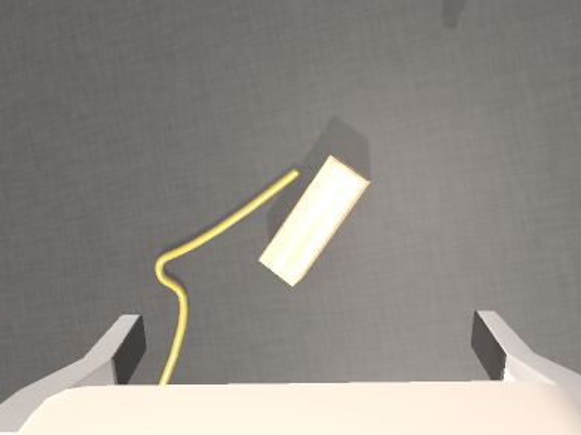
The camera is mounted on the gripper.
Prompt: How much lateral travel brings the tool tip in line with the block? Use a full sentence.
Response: To be in line with the block, the fingertips should slide 0.4cm to the right.

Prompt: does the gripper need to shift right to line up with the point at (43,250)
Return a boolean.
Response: false

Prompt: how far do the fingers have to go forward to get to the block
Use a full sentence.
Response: The forward distance from the fingertips along the gripper's axis to the block is 10.8cm.

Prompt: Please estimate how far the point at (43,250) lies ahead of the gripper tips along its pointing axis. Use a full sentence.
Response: The remaining forward travel before the fingers are even with the point at (43,250) is 17.1cm.

